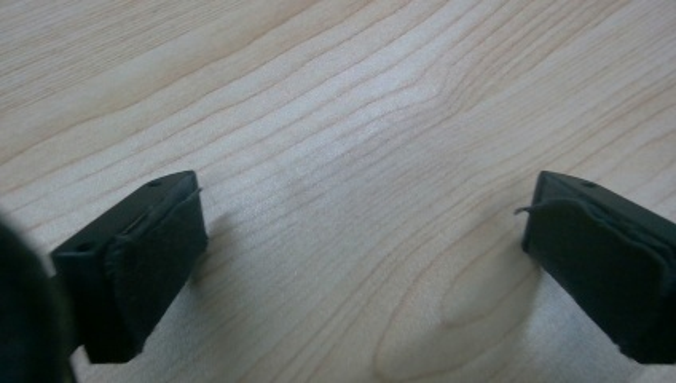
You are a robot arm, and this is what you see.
> Can you see whether pixel (474,249) or pixel (174,289) is farther from the camera?
Pixel (474,249)
> Checking: how far is pixel (480,63) from my camera right now? A rough figure will do.
13 cm
> Pixel (267,286) and pixel (574,189): which one is nearer to the camera?
Pixel (574,189)
> Where along the depth axis is pixel (39,161), counting from the camera? A rough figure will do.
11 cm
